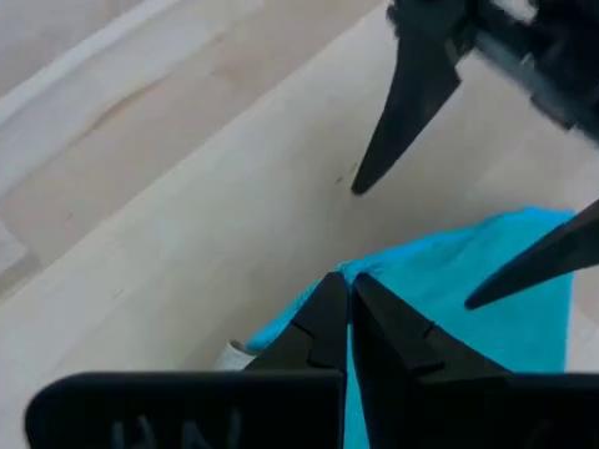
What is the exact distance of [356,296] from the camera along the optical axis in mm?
91

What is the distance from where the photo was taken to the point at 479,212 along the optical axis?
0.283 metres

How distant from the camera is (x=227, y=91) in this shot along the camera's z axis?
0.262 meters

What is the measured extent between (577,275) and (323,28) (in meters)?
0.255

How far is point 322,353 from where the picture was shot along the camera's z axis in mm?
64

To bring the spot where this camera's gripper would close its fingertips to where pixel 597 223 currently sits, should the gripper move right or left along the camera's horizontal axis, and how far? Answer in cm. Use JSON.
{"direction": "right", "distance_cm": 9.6}

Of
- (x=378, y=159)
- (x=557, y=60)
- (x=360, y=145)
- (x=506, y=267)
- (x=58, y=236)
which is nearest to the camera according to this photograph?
(x=557, y=60)

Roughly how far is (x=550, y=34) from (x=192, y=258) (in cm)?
20.9

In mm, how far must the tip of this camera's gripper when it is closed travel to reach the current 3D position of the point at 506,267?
95

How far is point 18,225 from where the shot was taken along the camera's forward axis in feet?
0.776

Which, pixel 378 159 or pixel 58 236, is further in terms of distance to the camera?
pixel 58 236

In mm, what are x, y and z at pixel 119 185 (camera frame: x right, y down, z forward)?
(-109, -24, 247)

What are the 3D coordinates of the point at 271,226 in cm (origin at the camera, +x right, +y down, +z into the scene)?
(-1.8, 0.1, 25.9)

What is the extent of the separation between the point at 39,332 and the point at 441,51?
0.836ft

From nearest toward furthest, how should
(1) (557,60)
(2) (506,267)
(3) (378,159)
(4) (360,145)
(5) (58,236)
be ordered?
1. (1) (557,60)
2. (2) (506,267)
3. (3) (378,159)
4. (5) (58,236)
5. (4) (360,145)

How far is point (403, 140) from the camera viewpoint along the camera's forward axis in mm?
186

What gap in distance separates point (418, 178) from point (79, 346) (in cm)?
23.8

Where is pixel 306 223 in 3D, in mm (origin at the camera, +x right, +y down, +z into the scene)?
(5, 0, 262)

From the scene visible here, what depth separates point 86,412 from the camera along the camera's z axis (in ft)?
0.114

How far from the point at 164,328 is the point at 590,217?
223 mm

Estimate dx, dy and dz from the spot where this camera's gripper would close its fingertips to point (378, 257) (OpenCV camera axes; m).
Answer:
(0.040, 0.002, 0.157)

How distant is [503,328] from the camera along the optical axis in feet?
0.903

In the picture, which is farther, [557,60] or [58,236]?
[58,236]

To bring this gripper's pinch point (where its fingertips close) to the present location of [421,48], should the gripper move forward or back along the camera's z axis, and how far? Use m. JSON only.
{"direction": "forward", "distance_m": 0.054}

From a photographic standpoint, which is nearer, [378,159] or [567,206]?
[378,159]

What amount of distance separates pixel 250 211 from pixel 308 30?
13.0cm

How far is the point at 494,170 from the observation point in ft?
0.944
